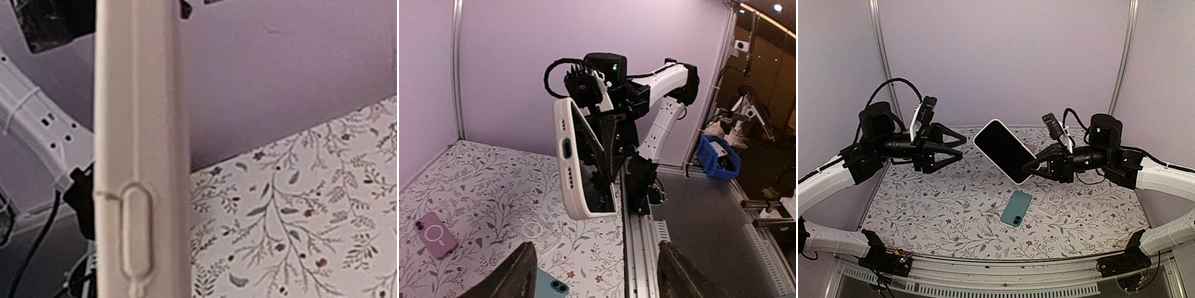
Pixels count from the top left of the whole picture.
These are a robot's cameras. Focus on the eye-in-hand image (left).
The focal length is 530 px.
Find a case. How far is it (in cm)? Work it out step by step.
Position in the image: (145, 185)
Endpoints: (94, 170), (188, 168)
Size in the image = √((188 - 94)² + (170 - 168)²) = 94 px
Actual size ≈ 1.2 cm
Depth = focal length × actual size / size in the image = 530 × 1.2 / 94 = 6.8 cm
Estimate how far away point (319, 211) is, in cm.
57.3
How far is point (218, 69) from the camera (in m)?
0.744
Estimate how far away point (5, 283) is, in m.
0.729
